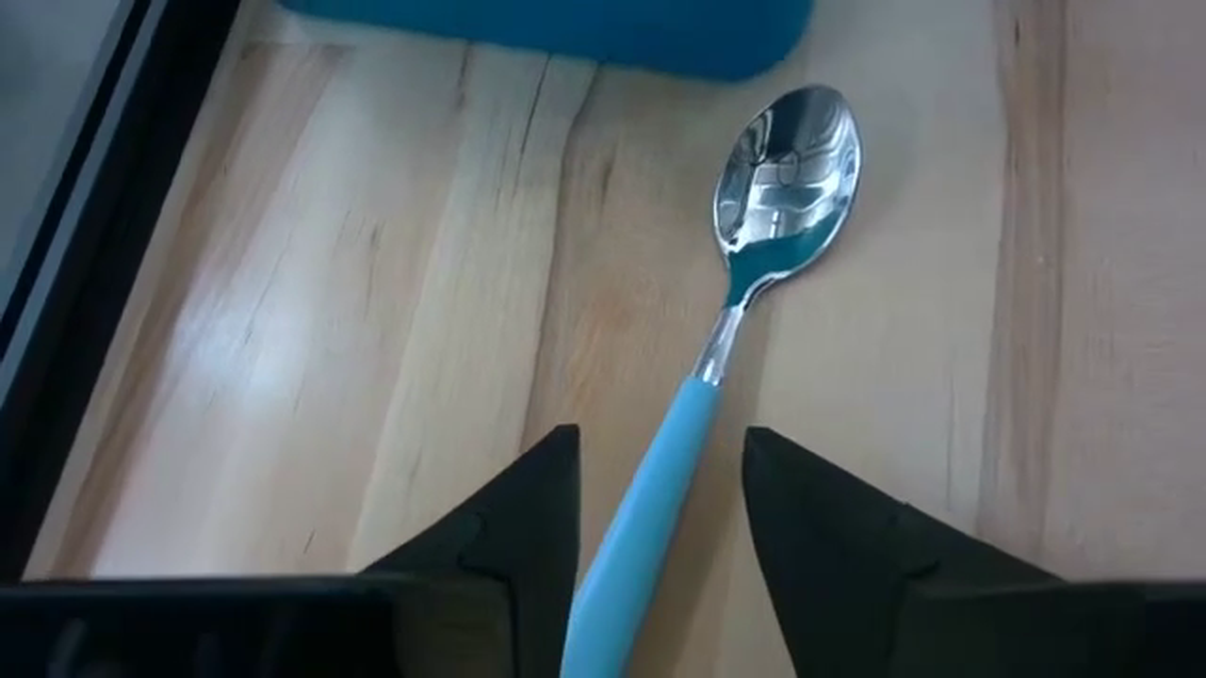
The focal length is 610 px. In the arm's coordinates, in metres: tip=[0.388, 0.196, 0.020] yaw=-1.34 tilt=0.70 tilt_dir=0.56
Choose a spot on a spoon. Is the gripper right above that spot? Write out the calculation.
Spoon: at (788, 179)
Spot straight below the gripper: (678, 460)
Offset right in the image ≈ 0.027 m
Offset up in the image ≈ 0.058 m
Image right, in the arm's axes = (cos(yaw), sin(yaw)) = (cos(-1.34), sin(-1.34)) = (0.229, -0.973)
Image up, in the arm's axes = (-sin(yaw), cos(yaw)) = (0.973, 0.229)
Move = offset right · image right + offset up · image up = 0.027 · (0.229, -0.973) + 0.058 · (0.973, 0.229) = (0.063, -0.013) m
Goal = tip + move = (0.388, 0.196) + (0.063, -0.013) = (0.451, 0.183) m
Length of the move = √(0.063² + (-0.013)²) = 0.064 m
Lined up (within 0.02 m)? 0.064 ≥ 0.02, so no
